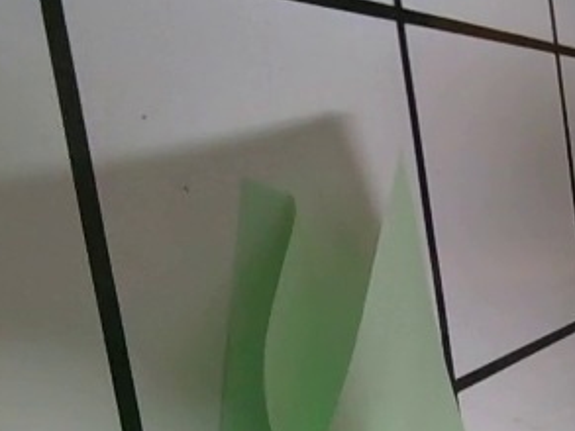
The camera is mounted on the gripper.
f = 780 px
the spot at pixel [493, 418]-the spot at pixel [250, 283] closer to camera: the spot at pixel [250, 283]
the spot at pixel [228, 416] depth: 15 cm
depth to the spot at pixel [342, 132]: 18 cm
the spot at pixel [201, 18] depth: 16 cm
